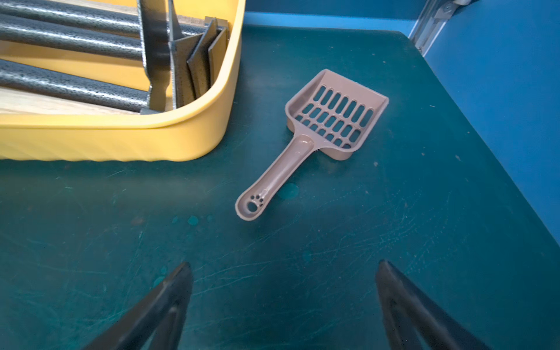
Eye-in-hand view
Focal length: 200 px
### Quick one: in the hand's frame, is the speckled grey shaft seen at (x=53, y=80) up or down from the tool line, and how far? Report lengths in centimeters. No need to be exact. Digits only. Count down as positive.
-8

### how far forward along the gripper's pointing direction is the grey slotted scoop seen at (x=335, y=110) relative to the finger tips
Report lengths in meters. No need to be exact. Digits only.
0.18

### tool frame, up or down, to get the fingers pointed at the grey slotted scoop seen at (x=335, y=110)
up

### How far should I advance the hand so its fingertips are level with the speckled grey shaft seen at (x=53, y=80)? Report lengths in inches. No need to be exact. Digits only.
5

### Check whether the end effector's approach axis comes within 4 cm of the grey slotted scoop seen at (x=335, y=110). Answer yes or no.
No

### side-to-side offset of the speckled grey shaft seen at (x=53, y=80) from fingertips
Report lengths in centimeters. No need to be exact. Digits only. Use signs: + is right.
-21

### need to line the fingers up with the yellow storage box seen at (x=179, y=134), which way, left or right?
left

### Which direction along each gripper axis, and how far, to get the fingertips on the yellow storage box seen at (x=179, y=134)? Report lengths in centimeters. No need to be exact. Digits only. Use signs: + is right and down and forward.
(-8, -4, 8)

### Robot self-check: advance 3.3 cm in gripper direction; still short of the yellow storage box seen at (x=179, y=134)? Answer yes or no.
Yes

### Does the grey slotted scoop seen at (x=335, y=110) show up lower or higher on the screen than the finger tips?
Higher

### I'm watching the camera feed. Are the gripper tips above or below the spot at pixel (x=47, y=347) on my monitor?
Above

